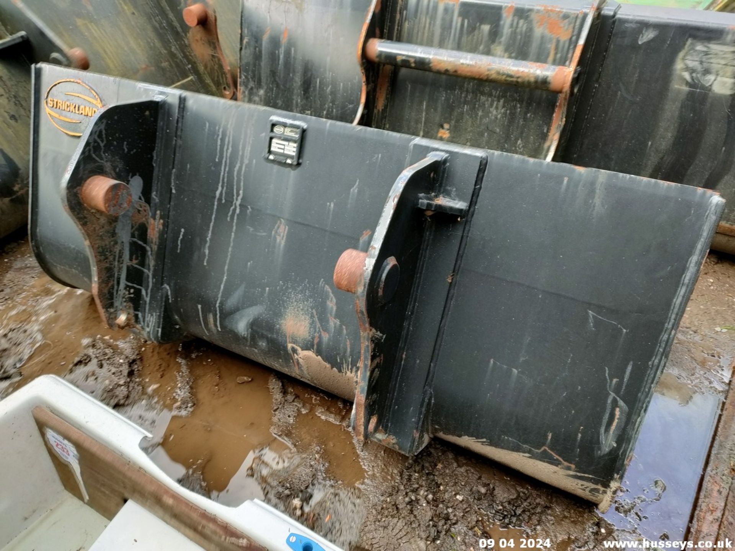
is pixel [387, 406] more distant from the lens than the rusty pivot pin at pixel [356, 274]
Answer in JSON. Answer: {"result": true}
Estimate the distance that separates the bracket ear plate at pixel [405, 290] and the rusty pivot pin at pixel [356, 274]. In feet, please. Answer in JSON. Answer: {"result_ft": 0.6}
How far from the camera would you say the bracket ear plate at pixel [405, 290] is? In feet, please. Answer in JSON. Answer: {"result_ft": 4.5}
